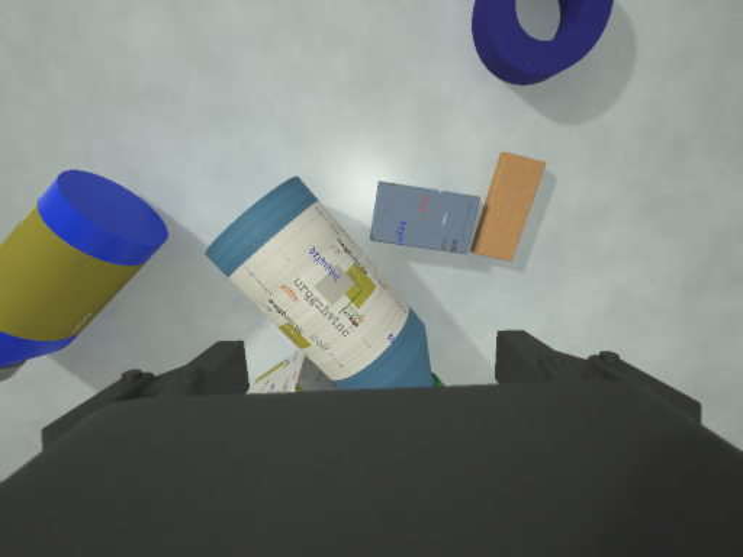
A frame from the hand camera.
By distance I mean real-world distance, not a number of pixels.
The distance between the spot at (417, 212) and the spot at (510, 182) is 2.2 inches.
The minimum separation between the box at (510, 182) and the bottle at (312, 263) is 2.0 inches.
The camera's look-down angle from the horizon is 74 deg.
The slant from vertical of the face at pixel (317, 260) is 60 deg.
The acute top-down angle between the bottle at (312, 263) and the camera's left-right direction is 50 deg.
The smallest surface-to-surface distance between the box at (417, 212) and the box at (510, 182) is 0.2 inches.
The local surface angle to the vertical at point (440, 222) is 90 deg.
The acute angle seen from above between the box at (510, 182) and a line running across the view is 77 deg.
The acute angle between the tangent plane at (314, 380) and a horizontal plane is 90 deg.
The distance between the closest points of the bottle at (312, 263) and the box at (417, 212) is 0.4 inches.
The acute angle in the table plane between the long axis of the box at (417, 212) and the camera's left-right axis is 9 deg.
